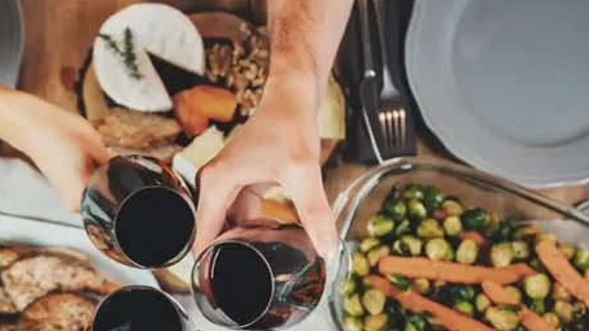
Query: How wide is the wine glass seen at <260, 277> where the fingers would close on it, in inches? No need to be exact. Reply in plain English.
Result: A gripper closing on the wine glass seen at <260, 277> needs an opening of about 4 in.
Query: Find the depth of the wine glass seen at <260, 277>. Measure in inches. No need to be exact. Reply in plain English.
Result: Measured from the camera, the wine glass seen at <260, 277> is 38 in away.
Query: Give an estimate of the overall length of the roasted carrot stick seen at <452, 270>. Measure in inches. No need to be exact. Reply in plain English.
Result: End to end, the roasted carrot stick seen at <452, 270> spans about 6 in.
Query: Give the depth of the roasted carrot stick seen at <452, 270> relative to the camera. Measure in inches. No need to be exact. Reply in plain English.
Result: The z-distance from the camera to the roasted carrot stick seen at <452, 270> is 45 in.
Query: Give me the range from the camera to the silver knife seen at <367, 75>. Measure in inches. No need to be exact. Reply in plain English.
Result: The depth of the silver knife seen at <367, 75> is 45 in.
